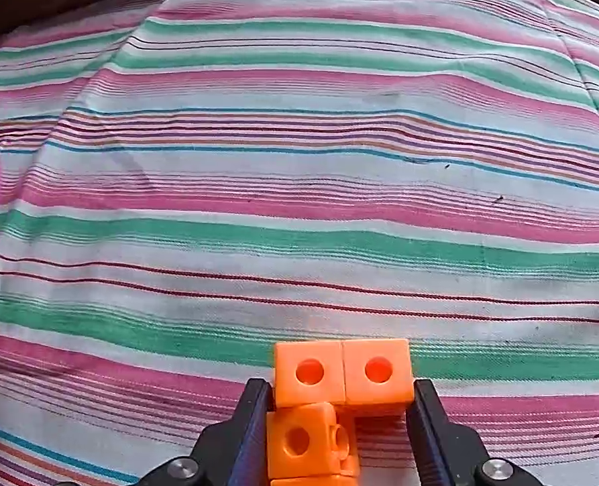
the spot at pixel <133, 377> camera depth	5.3 inches
3D distance between the spot at pixel <231, 322> and the spot at pixel <368, 174>	3.5 inches
camera-to-spot at pixel <368, 174> distance	7.1 inches
est. distance the spot at pixel <486, 62> to the spot at pixel <133, 377>	10.3 inches
depth reading for the spot at pixel <359, 247>	6.3 inches
camera range to the spot at pixel <451, 288>	5.8 inches
the spot at pixel <231, 322> z distance from camera	5.7 inches
farther object (the spot at pixel <486, 62> | the spot at pixel <526, 285>)	The spot at pixel <486, 62>
